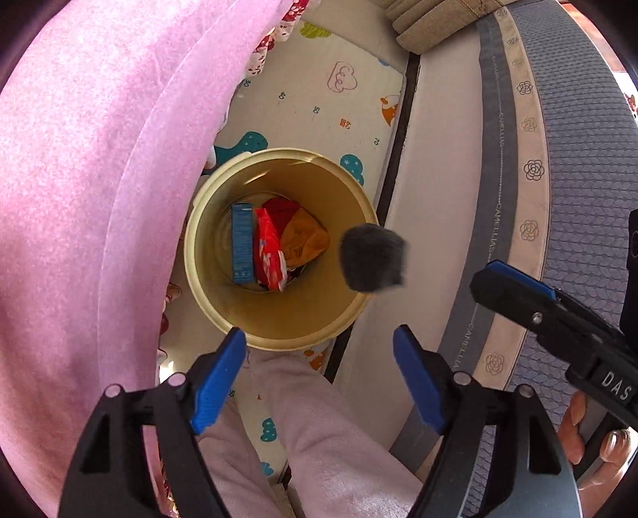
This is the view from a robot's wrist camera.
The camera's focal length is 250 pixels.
Q: Does this frame include the blue box?
A: Yes
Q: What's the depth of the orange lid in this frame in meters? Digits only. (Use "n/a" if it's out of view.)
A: n/a
Q: Point to a yellow bin. (Use "n/a" if it's out of view.)
A: <319, 322>
Q: How far away does the spot at pixel <345, 403> sit from the point where this was shot in meters? Digits only.
A: 0.394
Q: Is there a patterned play mat in this image?
A: Yes
